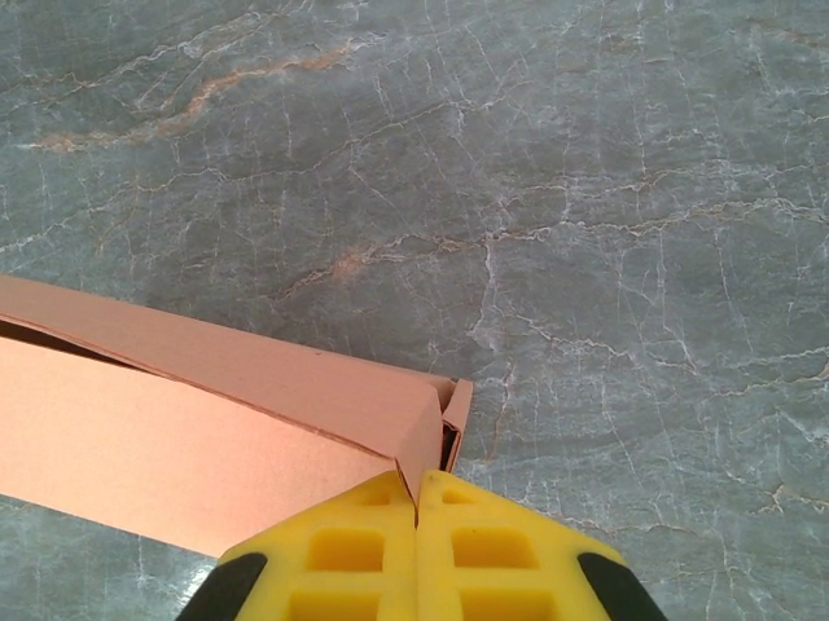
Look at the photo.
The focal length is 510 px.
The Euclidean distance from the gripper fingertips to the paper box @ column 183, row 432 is 5.2 centimeters.
